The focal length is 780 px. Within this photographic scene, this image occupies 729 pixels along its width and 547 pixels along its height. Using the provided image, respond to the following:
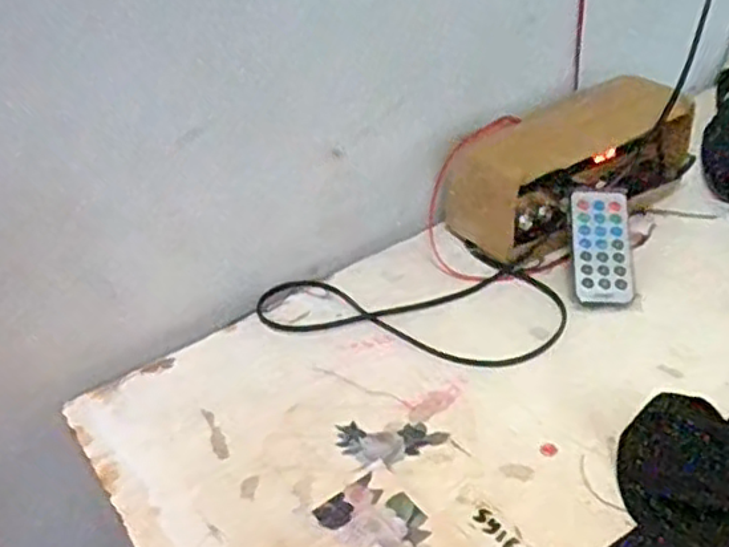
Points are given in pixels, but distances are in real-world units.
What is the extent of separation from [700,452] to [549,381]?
0.328 feet

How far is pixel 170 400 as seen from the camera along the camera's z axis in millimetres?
477

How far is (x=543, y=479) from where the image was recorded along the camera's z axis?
1.371 ft

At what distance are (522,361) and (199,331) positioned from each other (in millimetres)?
222

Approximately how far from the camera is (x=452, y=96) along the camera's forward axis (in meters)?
0.56

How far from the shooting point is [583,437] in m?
0.44

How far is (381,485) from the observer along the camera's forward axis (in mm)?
422

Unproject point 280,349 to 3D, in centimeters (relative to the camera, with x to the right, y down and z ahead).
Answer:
(-5.4, 4.9, 50.6)

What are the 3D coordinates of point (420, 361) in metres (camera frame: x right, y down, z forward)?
(0.035, 0.056, 0.494)

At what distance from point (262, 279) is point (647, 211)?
0.964 feet

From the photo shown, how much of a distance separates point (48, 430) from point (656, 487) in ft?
1.22

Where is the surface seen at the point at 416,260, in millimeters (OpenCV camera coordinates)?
(37, -9, 563)

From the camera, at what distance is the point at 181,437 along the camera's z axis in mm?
455

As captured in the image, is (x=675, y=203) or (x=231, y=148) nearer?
(x=231, y=148)

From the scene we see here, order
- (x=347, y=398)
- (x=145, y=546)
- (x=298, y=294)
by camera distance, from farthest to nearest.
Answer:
(x=298, y=294) → (x=347, y=398) → (x=145, y=546)

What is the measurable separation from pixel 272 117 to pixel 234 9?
83mm

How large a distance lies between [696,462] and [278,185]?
0.30 metres

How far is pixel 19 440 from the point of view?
0.50 m

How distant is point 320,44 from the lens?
0.48 meters

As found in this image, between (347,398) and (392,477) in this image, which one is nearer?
(392,477)

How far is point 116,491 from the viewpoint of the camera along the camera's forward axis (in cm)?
43.0

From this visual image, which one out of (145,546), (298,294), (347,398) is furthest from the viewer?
(298,294)

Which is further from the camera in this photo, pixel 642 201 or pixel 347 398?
pixel 642 201
